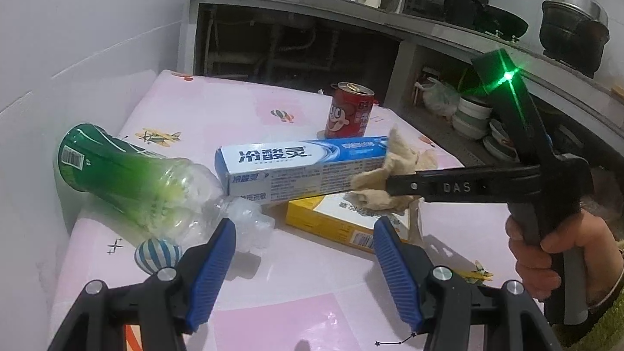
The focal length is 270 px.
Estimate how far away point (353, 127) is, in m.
0.40
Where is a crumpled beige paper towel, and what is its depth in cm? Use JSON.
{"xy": [395, 162], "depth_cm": 23.6}
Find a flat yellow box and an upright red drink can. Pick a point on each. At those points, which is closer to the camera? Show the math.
Flat yellow box: pixel (339, 223), depth ~ 23.0 cm
Upright red drink can: pixel (350, 110), depth ~ 39.2 cm
Compare the depths: 23.0 < 39.2
Answer: flat yellow box
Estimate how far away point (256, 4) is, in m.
1.03
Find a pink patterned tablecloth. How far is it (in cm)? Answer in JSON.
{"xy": [304, 314], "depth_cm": 17.0}
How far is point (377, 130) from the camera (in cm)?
50.9
